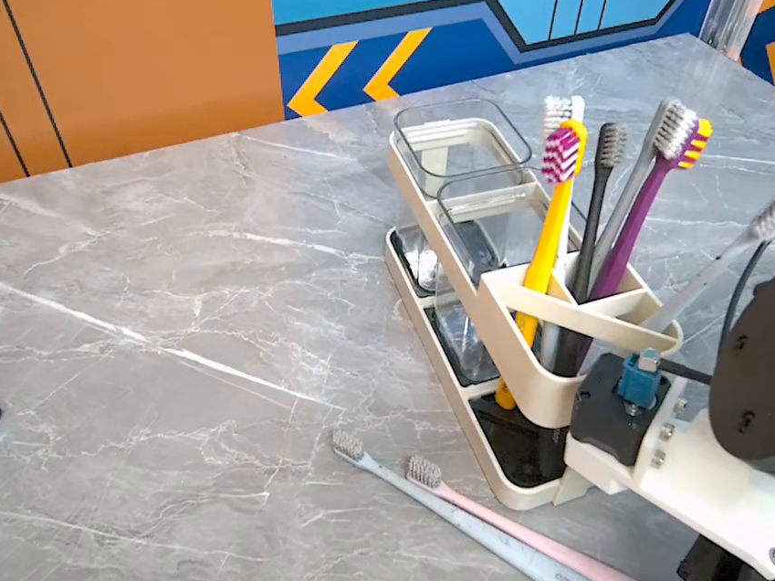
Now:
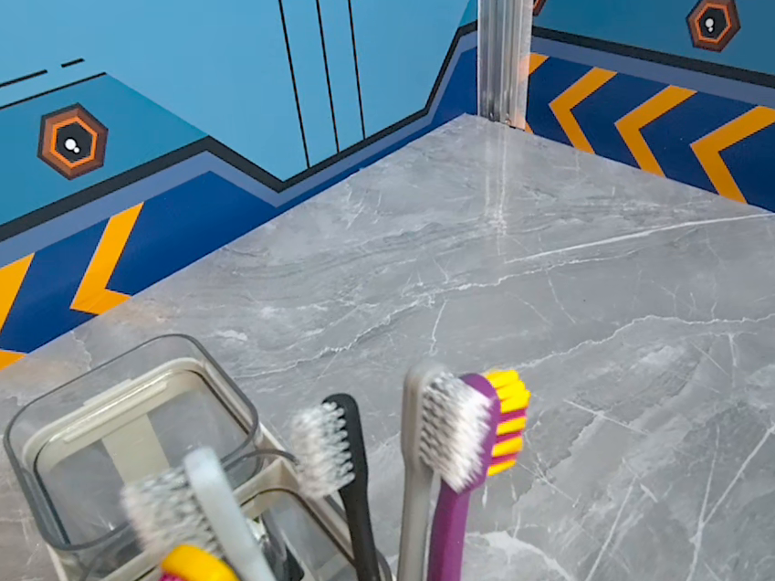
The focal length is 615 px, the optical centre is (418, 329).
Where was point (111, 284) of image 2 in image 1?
[391, 82]
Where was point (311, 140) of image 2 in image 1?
[558, 17]
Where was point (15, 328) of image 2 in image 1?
[329, 91]
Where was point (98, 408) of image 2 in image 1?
[435, 126]
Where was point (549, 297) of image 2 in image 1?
[712, 186]
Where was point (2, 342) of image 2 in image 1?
[319, 97]
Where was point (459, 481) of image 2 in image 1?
[669, 153]
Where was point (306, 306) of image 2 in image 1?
[527, 137]
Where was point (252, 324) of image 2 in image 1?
hidden
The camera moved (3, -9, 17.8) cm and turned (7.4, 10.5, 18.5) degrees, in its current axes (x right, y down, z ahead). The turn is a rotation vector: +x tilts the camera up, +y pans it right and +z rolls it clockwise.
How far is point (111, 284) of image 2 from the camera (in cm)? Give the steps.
Same point in image 1: (391, 82)
Lens distortion: small, but non-square pixels can throw off triangulation
Depth ≈ 47.8 cm
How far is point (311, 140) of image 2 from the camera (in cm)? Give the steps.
Same point in image 1: (558, 17)
Lens distortion: small, but non-square pixels can throw off triangulation
Depth ≈ 56.9 cm
